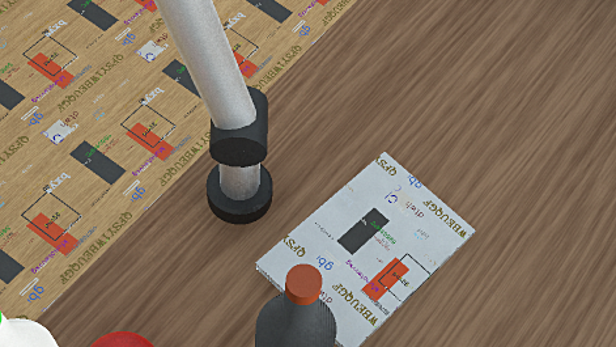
### what depth is the spot at 478,299 at
Use millimetres. Leave out the unit.
1017

### Can you tell me whether the spot at 205,38 or the book located at 370,248 is closer to the camera?
spot at 205,38

### What distance separates the spot at 68,343 from the book located at 370,248, in millimetres? Leave out the unit.
364

### If I'm looking through this camera, how far away is the spot at 387,303, in millimetres? Leave out the unit.
992

### Quick one: depth of the spot at 68,343, in millimetres? Leave out the unit.
957

### distance camera the spot at 395,257
Use millimetres. Leave out the unit.
1023

### In three-dimensional space, how far apart are the spot at 395,257 and the spot at 284,134, in millimetres? Leave out the unit.
226

### Camera distance of the spot at 195,139, in millimetres? Leave out the unit.
2187

